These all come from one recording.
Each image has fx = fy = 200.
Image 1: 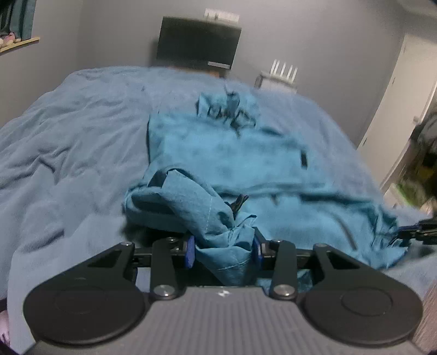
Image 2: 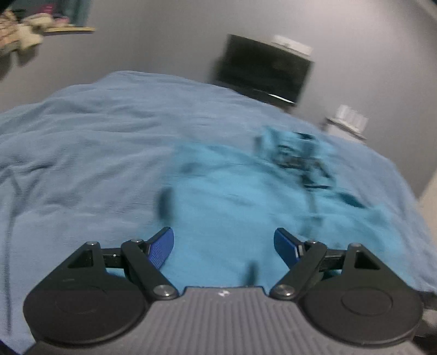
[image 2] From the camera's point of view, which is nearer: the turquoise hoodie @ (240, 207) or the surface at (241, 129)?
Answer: the turquoise hoodie @ (240, 207)
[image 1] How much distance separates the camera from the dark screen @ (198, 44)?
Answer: approximately 1.9 m
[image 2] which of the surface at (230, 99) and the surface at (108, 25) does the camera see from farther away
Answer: the surface at (108, 25)
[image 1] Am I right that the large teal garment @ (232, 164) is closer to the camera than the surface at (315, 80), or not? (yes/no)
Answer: yes
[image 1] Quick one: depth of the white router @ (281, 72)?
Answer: approximately 2.2 m
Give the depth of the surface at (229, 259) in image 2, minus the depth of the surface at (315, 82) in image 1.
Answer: -1.9 m
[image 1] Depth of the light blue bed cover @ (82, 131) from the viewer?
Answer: approximately 0.5 m
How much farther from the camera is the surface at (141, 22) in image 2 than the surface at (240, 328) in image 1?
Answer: 1.7 m
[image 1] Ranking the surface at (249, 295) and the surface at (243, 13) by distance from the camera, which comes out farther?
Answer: the surface at (243, 13)
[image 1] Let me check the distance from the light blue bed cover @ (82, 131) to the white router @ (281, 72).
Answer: approximately 2.4 m
